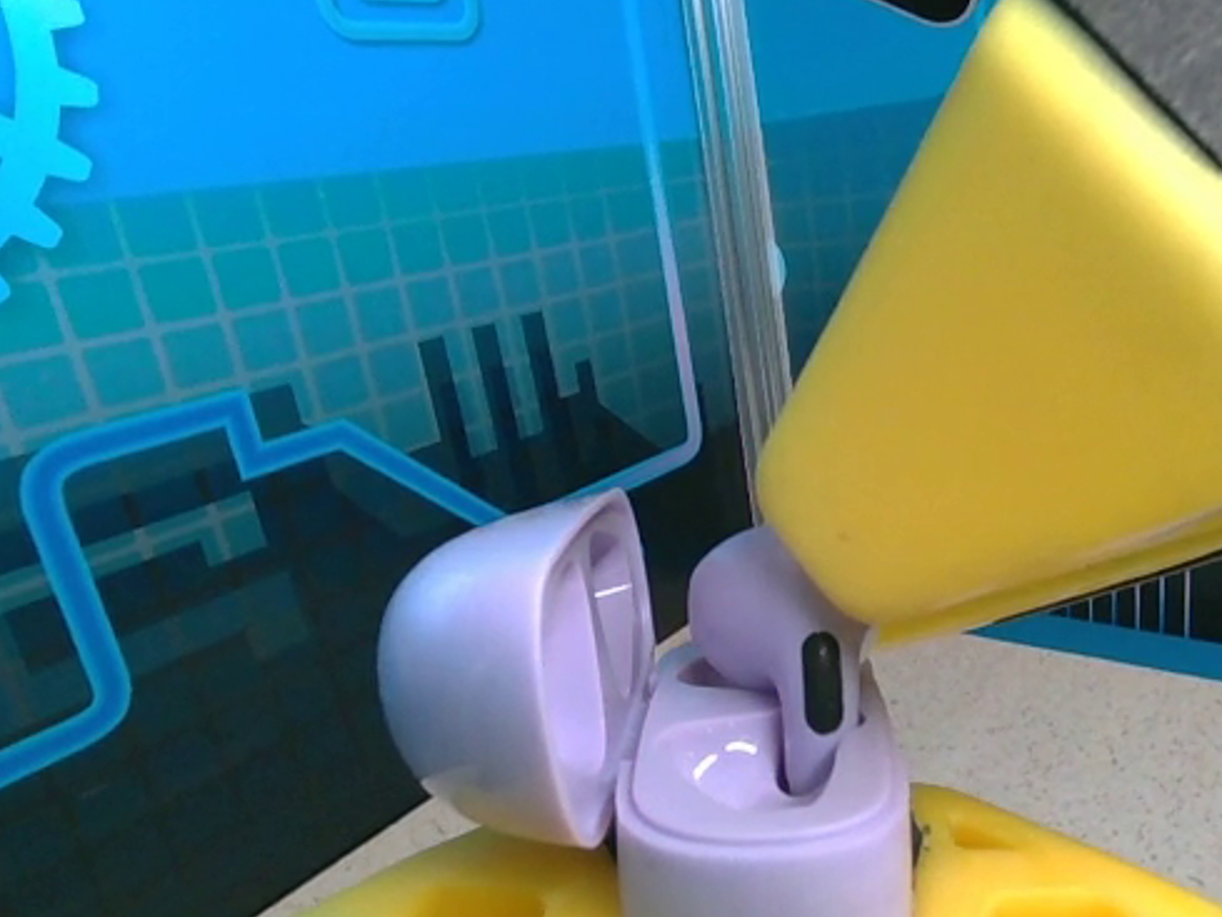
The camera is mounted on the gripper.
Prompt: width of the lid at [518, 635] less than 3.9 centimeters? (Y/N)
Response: Y

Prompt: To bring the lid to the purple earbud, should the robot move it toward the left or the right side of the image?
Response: right

